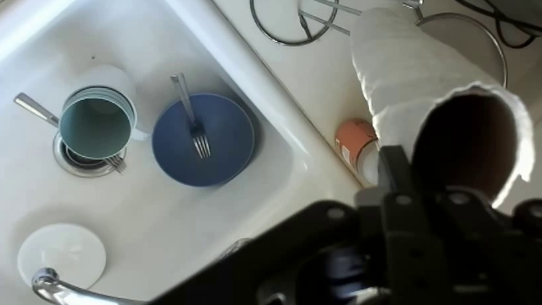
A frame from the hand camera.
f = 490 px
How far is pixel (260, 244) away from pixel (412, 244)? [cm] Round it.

Approximately 3 centimetres

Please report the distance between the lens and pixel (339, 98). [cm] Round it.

Approximately 74 centimetres

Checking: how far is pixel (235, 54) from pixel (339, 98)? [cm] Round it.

Approximately 18 centimetres

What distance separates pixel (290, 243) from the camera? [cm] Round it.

Approximately 11 centimetres

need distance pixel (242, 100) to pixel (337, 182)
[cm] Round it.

Approximately 21 centimetres

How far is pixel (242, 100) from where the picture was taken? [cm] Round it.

Approximately 83 centimetres

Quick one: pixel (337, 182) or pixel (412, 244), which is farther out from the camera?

Pixel (337, 182)

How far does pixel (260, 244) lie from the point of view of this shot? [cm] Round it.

Approximately 11 centimetres

